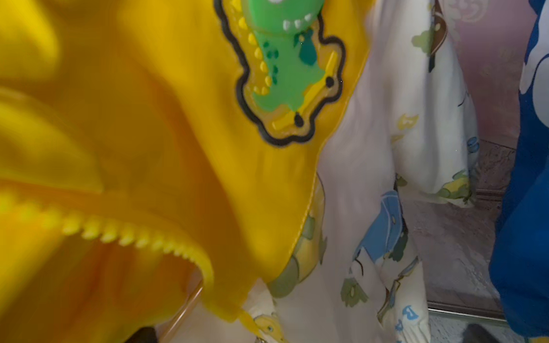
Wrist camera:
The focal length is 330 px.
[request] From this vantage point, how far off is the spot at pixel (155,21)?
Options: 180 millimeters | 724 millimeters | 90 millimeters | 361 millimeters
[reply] 90 millimeters
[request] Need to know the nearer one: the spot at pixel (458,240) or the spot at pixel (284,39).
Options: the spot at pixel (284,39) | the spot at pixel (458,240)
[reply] the spot at pixel (284,39)
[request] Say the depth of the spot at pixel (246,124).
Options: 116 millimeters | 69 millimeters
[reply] 116 millimeters
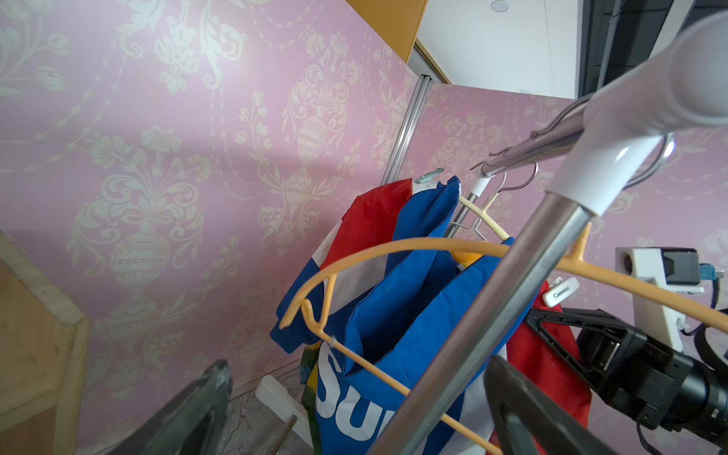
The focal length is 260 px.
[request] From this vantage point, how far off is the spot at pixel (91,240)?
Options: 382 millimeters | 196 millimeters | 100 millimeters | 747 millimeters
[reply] 382 millimeters
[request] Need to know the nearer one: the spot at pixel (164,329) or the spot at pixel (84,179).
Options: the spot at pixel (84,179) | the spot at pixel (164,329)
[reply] the spot at pixel (84,179)
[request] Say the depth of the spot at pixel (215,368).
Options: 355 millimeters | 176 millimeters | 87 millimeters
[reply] 87 millimeters
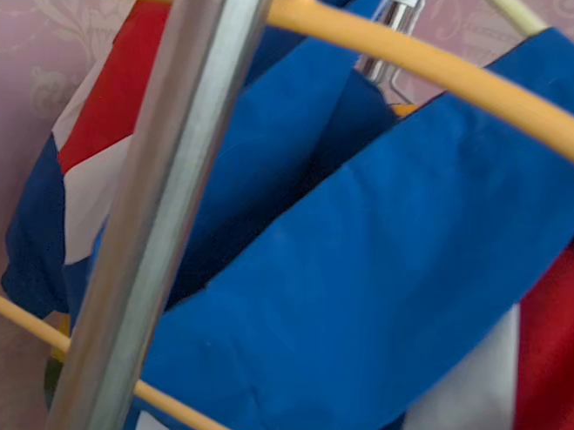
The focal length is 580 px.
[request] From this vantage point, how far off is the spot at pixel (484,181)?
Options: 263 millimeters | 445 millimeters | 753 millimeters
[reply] 263 millimeters
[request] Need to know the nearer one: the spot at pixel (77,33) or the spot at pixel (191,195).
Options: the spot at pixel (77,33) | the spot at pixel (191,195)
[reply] the spot at pixel (191,195)
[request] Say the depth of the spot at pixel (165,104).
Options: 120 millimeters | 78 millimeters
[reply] 120 millimeters
